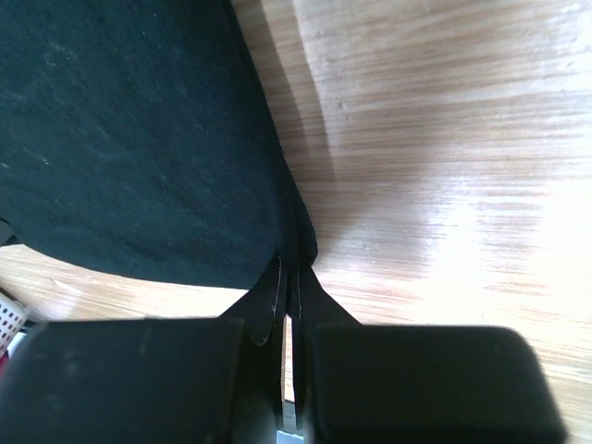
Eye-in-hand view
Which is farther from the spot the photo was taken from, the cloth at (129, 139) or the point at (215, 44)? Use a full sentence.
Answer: Given the cloth at (129, 139) and the point at (215, 44), the farther one from the lens is the cloth at (129, 139).
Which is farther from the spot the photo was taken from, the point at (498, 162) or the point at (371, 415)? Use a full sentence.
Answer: Given the point at (498, 162) and the point at (371, 415), the farther one from the lens is the point at (498, 162).
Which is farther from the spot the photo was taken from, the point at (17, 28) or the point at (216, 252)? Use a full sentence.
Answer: Given the point at (17, 28) and the point at (216, 252), the farther one from the lens is the point at (216, 252).
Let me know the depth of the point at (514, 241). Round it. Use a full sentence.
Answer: The distance between the lens and the point at (514, 241) is 4 inches.
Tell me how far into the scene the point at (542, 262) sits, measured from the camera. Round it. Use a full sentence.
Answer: The depth of the point at (542, 262) is 4 inches.
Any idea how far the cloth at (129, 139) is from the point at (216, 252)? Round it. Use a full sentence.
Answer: The direct distance between the cloth at (129, 139) and the point at (216, 252) works out to 2 inches.
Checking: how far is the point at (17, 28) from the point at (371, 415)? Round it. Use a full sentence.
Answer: The distance separating the point at (17, 28) and the point at (371, 415) is roughly 6 inches.
